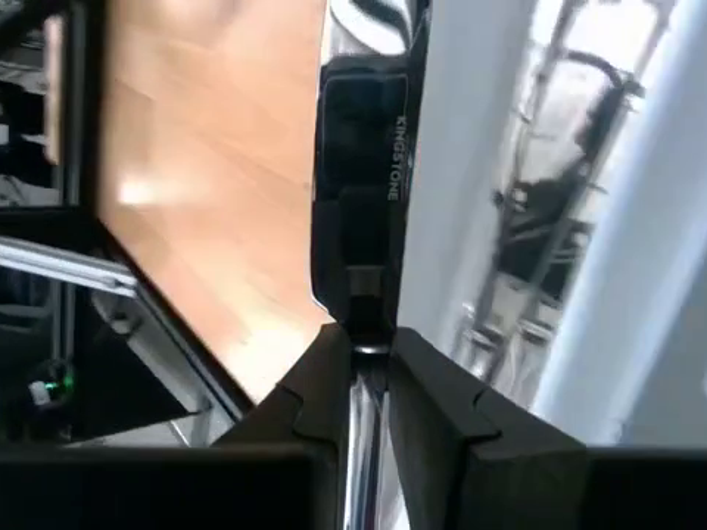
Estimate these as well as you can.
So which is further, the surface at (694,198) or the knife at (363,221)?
Comparing how far the surface at (694,198) and the knife at (363,221) are from the camera, the farther is the surface at (694,198).
